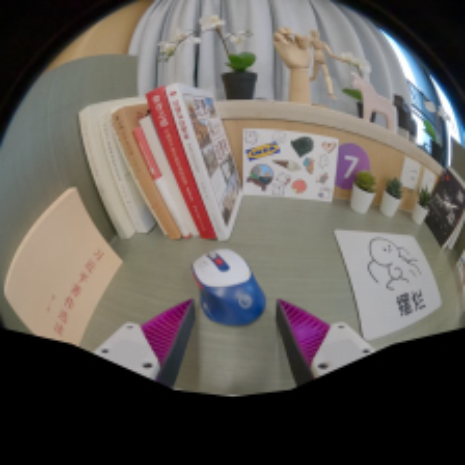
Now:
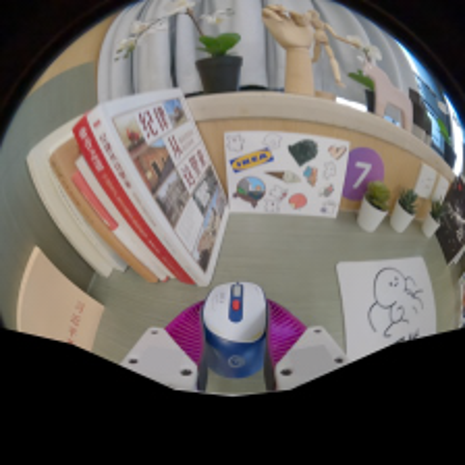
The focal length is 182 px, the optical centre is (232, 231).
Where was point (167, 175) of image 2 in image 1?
[207, 143]
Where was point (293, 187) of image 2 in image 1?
[295, 174]
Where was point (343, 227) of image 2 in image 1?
[338, 209]
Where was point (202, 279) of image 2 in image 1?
[223, 231]
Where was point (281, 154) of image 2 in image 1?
[285, 147]
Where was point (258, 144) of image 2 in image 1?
[268, 138]
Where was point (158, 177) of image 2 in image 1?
[203, 141]
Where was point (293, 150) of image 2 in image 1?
[295, 144]
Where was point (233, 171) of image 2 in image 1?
[248, 159]
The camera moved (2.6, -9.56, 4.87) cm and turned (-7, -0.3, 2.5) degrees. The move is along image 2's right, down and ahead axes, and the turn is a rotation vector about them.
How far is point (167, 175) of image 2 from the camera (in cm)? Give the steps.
In image 1: (207, 143)
Lens distortion: too large to triangulate
Depth ≈ 17.3 cm
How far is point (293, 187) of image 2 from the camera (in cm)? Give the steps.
In image 1: (295, 174)
Lens distortion: too large to triangulate
Depth ≈ 29.3 cm
